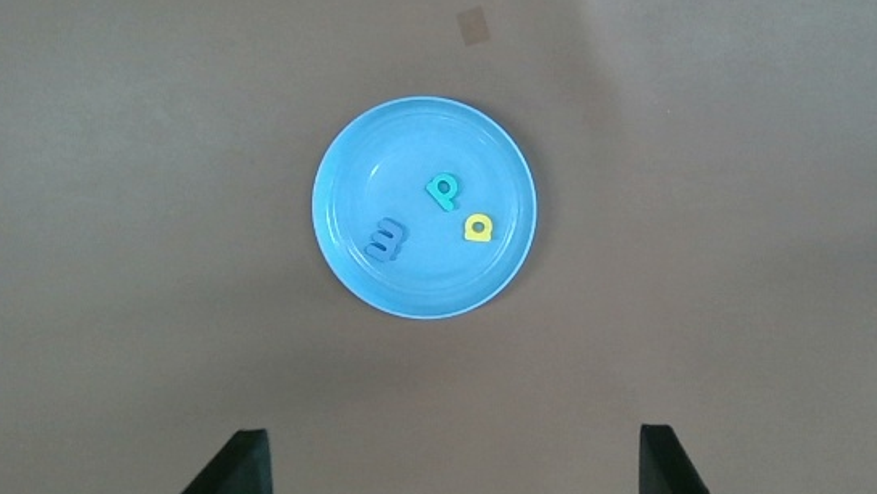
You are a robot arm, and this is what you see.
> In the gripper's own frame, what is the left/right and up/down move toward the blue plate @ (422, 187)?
left 5.9 centimetres and up 4.1 centimetres
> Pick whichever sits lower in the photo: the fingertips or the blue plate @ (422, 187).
the fingertips
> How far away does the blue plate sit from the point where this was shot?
roughly 56.7 centimetres
